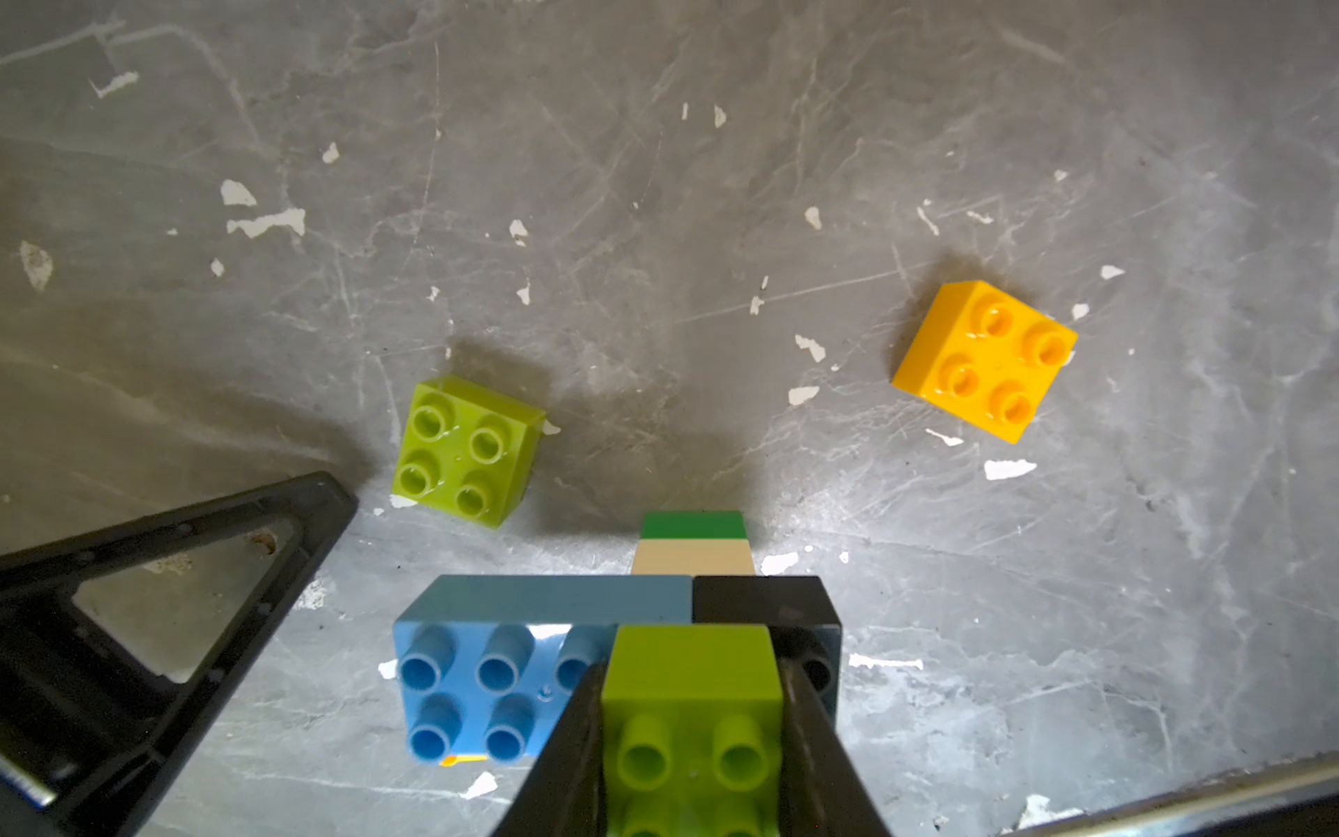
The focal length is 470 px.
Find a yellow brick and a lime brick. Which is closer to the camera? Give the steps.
Yellow brick: at (987, 353), depth ≈ 11.8 cm
Lime brick: at (690, 699), depth ≈ 7.2 cm
Compare the depths: 7.2 < 11.8
Answer: lime brick
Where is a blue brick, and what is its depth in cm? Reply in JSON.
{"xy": [499, 640], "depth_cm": 9.4}
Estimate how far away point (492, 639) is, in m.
0.095
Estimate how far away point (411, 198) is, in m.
0.124
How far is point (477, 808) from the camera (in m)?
0.164
